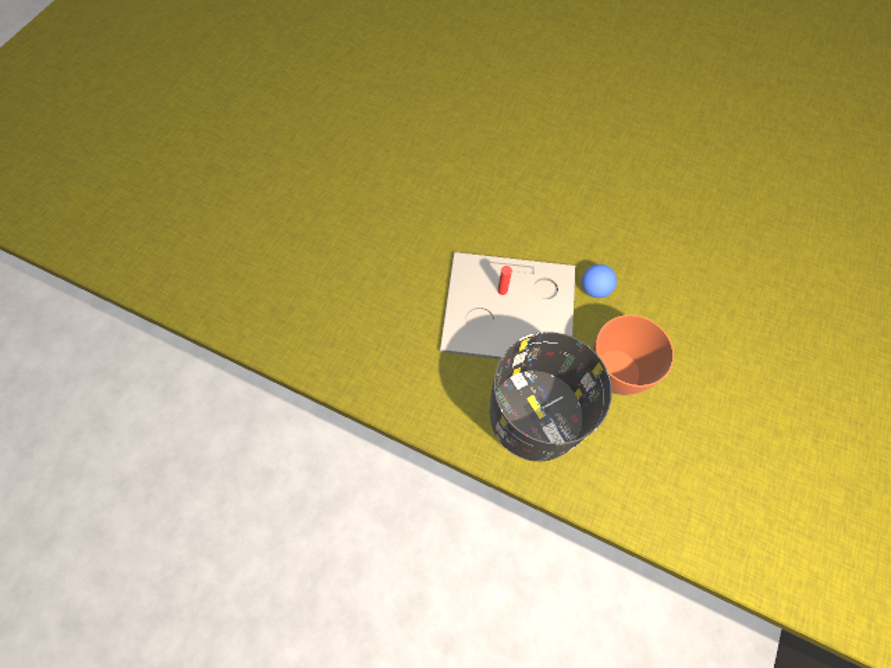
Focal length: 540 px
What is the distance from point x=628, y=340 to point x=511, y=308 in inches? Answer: About 5.3 inches.
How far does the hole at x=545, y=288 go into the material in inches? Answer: About 0.2 inches.
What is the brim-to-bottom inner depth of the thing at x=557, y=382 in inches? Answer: About 3.9 inches.
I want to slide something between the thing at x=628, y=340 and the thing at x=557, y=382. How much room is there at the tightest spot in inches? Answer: About 0.5 inches.
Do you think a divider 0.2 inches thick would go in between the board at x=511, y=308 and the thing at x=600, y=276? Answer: Yes.
